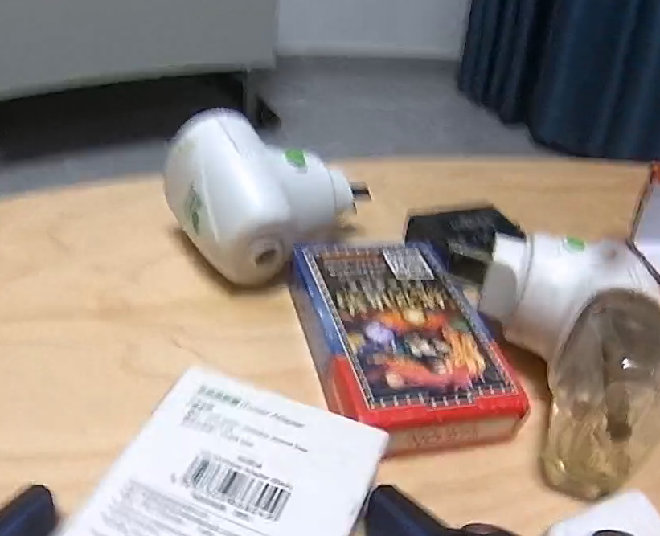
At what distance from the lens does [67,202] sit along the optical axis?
28.2 cm

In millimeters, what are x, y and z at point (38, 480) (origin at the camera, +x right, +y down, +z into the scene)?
(-85, 62, 154)

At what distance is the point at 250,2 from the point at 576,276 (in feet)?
3.44

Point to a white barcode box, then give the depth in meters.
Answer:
[216,519], 0.124 meters

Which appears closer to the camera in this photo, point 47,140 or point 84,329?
point 84,329

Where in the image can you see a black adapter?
(457, 230)

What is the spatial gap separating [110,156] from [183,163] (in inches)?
41.08

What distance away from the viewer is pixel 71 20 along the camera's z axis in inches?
37.22

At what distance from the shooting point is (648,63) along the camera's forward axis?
3.939 feet

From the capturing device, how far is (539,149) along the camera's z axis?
1.55m

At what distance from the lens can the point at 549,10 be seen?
4.781ft

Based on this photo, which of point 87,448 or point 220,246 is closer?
point 87,448

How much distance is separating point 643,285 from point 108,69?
106.5 cm

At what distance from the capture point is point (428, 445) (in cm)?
17.9

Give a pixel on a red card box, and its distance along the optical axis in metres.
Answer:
[409,346], 0.193 metres

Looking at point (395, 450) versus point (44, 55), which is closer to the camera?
point (395, 450)

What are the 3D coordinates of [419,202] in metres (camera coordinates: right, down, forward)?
(0.049, -0.036, 0.323)

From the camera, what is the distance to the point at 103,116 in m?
1.34

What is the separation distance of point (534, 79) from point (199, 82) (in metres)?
0.92

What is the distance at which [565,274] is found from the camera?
19.3 centimetres

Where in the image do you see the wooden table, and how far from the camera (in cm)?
[55,310], 21.6 cm
